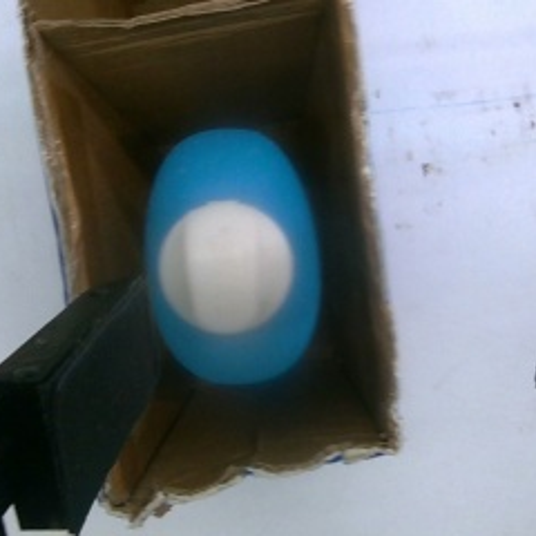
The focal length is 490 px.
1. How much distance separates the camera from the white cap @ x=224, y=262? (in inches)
4 inches
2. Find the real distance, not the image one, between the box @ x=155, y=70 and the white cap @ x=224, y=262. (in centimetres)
12 centimetres
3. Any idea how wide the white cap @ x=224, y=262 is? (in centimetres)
3 centimetres
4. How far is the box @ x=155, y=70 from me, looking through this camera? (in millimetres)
190 millimetres
